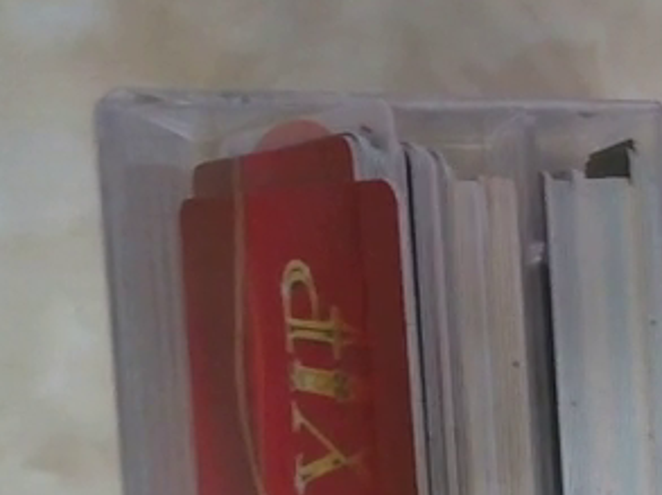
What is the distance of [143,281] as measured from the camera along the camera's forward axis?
172mm

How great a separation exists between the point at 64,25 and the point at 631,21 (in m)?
0.128

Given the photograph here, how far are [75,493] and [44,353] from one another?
0.026 meters

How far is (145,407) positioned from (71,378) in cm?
1.4

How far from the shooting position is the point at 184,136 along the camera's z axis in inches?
6.91

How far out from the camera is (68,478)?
172 mm

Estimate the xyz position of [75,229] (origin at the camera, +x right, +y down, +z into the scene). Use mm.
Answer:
(-46, -3, 172)

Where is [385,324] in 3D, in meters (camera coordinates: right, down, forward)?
(0.007, 0.009, 0.108)

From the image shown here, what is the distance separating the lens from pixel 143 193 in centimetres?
17.3

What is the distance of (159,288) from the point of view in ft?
0.569

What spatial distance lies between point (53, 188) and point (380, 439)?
0.296 feet

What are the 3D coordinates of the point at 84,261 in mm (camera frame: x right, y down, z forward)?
(-44, 2, 172)

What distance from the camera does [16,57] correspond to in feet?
0.552

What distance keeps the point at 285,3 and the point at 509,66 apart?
52 millimetres

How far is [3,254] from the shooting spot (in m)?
0.168

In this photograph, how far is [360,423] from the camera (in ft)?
0.364

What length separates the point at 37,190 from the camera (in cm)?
17.0
